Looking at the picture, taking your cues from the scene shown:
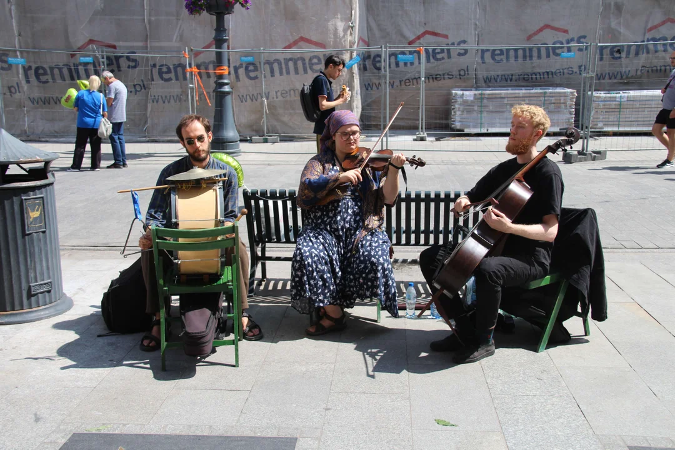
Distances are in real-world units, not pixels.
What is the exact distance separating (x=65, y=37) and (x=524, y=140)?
12.4 meters

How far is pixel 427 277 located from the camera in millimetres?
4012

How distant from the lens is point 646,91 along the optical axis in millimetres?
12961

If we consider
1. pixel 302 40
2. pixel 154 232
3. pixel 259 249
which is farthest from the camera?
pixel 302 40

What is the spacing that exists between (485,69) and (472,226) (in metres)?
9.77

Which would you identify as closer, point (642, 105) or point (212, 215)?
point (212, 215)

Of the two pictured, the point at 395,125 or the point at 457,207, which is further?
the point at 395,125

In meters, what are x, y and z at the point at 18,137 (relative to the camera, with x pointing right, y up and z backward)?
(-6.92, 1.90, -13.66)

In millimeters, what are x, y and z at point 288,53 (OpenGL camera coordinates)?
(-978, 3419, -12555)

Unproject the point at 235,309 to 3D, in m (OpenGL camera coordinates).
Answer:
(-0.61, -0.51, -3.76)

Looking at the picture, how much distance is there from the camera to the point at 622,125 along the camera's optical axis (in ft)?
42.0

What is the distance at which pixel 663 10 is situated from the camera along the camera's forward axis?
43.7ft

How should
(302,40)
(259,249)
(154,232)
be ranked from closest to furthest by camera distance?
(154,232) → (259,249) → (302,40)

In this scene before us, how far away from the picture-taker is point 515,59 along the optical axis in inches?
528

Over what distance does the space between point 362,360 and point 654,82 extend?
12266 millimetres

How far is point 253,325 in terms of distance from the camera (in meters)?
4.20

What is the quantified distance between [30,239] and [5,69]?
429 inches

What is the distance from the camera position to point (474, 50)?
524 inches

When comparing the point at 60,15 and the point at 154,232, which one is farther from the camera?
the point at 60,15

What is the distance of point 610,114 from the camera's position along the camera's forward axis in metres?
12.8

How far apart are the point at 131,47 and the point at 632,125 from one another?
1055cm

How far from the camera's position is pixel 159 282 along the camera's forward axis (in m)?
3.66

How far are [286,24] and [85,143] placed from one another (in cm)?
481
